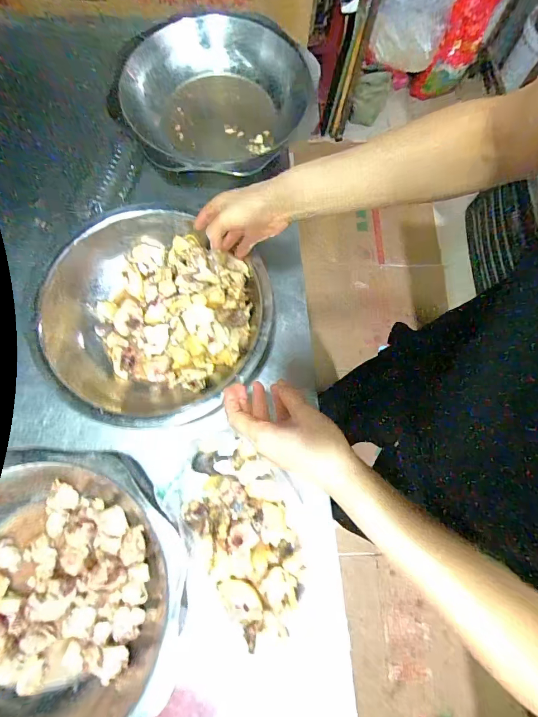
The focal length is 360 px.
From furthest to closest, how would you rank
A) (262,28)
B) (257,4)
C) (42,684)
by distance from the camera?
(257,4) → (262,28) → (42,684)

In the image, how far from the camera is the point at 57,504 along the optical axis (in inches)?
18.70

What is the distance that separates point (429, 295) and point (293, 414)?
1.571 metres

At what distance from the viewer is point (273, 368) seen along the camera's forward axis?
57.7cm

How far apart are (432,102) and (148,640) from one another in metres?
2.772

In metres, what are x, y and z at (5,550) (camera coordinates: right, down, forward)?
(-0.357, 0.261, 0.484)

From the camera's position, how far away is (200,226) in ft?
1.644

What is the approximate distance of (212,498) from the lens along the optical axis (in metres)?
0.501

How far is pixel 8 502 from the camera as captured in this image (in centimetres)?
48.8

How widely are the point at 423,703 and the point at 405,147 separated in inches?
64.71

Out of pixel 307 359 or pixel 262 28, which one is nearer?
pixel 307 359

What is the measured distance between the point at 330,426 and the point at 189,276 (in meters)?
0.316

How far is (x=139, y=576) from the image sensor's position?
45.9 cm

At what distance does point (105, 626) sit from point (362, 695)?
1162 mm

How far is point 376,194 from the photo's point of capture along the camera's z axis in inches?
14.94

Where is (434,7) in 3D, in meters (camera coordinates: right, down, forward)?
(0.792, -1.683, 1.703)

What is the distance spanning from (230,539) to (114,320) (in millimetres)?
365

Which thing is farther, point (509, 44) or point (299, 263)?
point (509, 44)

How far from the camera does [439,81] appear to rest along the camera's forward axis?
2.027 metres

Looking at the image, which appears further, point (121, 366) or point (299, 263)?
point (299, 263)

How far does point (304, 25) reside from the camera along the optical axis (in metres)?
1.330

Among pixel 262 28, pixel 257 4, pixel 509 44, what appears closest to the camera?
pixel 262 28

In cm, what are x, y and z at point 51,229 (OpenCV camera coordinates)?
(-36.3, -21.7, 59.5)
